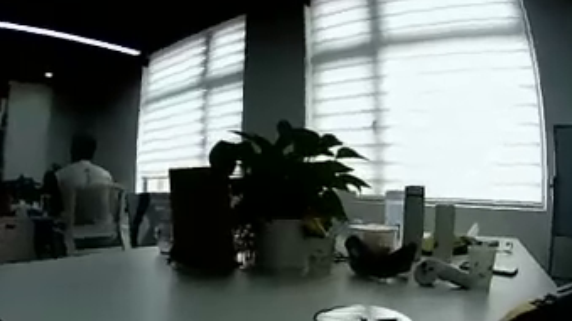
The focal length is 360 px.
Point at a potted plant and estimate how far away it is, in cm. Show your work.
Location: (286, 201)
Endpoints: (277, 137), (329, 265)
Span in the image = sqrt((329 - 277)^2 + (265 - 137)^2) = 138 px
Physical span ≈ 33.9 cm
Depth = focal length * physical span / span in the image = 360 * 33.9 / 138 = 88.4 cm
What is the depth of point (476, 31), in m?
1.811
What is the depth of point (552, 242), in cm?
141.7
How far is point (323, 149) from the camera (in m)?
0.834
